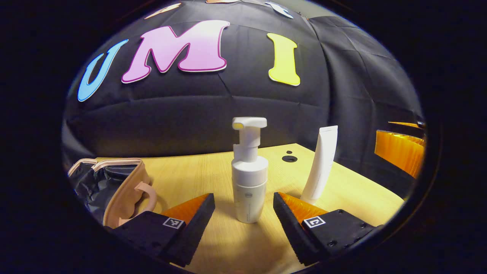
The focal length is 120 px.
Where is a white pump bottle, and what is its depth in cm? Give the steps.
Location: (249, 164)
Edge pixels: (232, 170), (267, 170)
Span in pixels = 267 - 232 = 35 px
True span ≈ 3.6 cm
Depth = focal length × true span / span in pixels = 120 × 3.6 / 35 = 12.3 cm
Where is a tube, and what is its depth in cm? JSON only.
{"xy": [328, 131], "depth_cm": 14.2}
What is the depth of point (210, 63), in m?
0.285
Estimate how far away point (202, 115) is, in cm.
35.4
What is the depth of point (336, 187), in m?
0.233
